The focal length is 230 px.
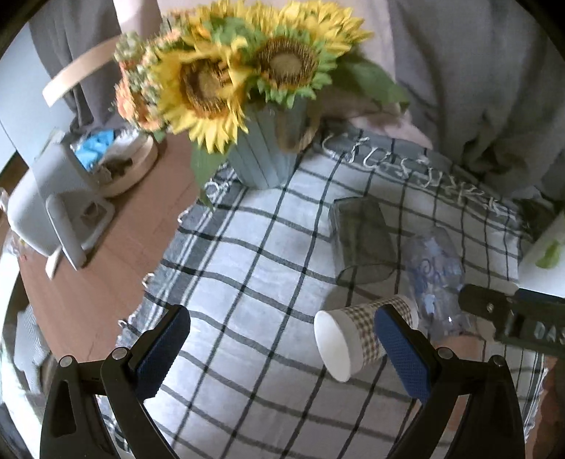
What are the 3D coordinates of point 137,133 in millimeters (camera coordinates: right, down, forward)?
(-318, -217, 390)

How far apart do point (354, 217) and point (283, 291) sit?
117mm

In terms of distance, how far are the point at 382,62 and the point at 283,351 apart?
457mm

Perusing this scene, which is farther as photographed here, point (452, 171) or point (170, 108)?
point (452, 171)

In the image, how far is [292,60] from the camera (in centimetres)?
13.2

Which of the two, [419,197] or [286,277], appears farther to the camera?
[419,197]

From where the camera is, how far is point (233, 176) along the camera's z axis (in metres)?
0.360

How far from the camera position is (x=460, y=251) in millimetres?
265

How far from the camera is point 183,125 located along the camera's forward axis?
16.5 centimetres

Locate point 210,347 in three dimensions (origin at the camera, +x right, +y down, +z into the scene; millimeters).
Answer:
(-82, 132, 219)

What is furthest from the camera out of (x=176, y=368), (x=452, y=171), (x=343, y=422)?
(x=452, y=171)

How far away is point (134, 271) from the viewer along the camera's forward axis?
0.279 m

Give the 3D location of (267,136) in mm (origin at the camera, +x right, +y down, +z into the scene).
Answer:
(-17, -106, 239)

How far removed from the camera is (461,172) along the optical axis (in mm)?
304

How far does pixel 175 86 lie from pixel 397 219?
1.042 ft

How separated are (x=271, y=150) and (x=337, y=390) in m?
0.287

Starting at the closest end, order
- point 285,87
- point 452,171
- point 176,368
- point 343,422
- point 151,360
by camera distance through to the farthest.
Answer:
point 151,360 < point 285,87 < point 343,422 < point 176,368 < point 452,171

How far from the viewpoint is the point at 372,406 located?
0.173 metres

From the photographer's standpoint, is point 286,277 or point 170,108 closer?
point 170,108

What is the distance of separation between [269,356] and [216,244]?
0.519ft

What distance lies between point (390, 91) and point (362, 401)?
369 millimetres

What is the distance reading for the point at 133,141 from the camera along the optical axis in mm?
379

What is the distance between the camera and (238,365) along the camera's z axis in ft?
0.683
